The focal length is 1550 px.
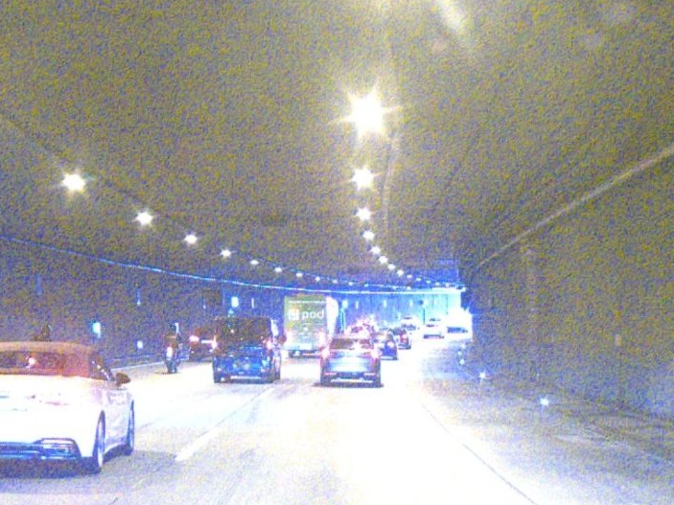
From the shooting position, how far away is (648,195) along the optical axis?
26263mm

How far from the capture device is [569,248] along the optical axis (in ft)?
118

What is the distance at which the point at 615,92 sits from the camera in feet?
86.0

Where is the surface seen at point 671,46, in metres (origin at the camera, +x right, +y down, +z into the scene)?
(4.61, -2.69, 21.48)

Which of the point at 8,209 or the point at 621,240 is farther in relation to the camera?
the point at 8,209

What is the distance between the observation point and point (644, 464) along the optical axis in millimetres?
19579

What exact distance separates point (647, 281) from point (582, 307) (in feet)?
24.1

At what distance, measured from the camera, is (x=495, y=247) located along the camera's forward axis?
53949 mm

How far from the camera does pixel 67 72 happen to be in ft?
79.8

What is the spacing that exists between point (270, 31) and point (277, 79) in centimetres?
239

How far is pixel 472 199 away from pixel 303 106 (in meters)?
18.8

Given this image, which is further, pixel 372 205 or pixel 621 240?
pixel 372 205

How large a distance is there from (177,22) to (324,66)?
3.06 meters

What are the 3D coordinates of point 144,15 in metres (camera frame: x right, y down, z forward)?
(-2.67, -3.13, 21.64)

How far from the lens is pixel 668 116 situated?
24519mm

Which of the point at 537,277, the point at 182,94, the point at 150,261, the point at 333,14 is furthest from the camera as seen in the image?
the point at 150,261

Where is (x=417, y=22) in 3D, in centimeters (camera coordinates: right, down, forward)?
(115, -313, 2230)

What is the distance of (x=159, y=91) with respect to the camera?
2544cm

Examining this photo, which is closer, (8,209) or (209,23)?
(209,23)

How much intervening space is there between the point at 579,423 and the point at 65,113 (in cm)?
1054

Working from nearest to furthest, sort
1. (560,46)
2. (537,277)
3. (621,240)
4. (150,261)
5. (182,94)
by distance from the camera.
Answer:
(560,46) → (182,94) → (621,240) → (537,277) → (150,261)

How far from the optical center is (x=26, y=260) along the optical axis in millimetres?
51917

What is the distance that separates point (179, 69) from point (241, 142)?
5.82 m
